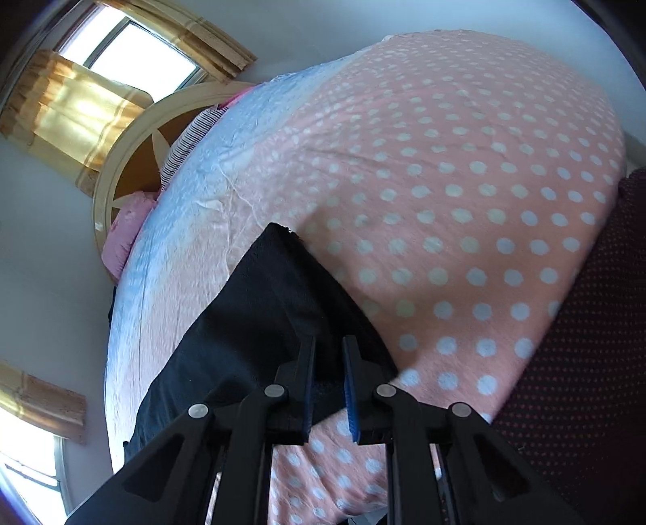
point 158,215 z-depth (centimetres): 90.0
point 295,195 range from camera (centimetres): 20.6
point 313,252 z-depth (centimetres): 16.7
proximity winner point 418,412 vs point 517,330: point 418,412
further back: point 210,429 or point 239,225: point 239,225
